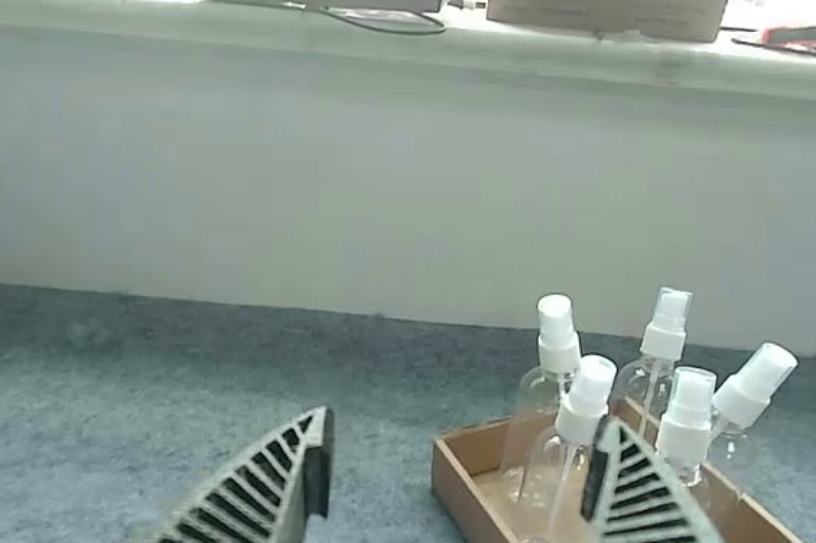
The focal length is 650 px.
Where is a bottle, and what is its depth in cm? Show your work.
Location: (643, 381)
Endpoints: (638, 406), (671, 289)
Size in pixels = sqrt((671 - 638)**2 + (406 - 289)**2) = 122 px
Real size ~ 7.4 cm
Distance from the camera = focal length * real size / size in pixels = 650 * 7.4 / 122 = 39.4 cm
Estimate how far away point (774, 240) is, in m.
0.56
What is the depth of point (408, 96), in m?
0.52
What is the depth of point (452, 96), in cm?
51.7
